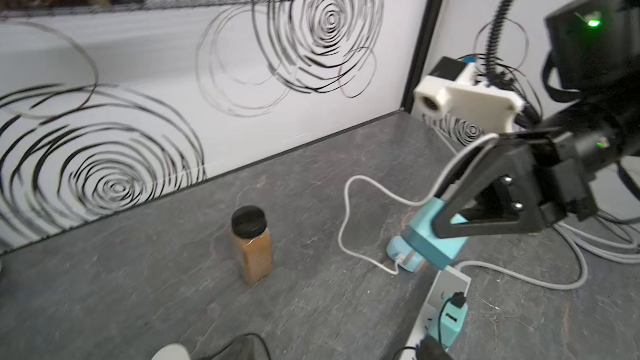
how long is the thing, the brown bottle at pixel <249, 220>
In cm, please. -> 10.6
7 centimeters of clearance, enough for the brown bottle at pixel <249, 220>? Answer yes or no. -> yes
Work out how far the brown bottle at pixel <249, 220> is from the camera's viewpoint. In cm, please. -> 34.5
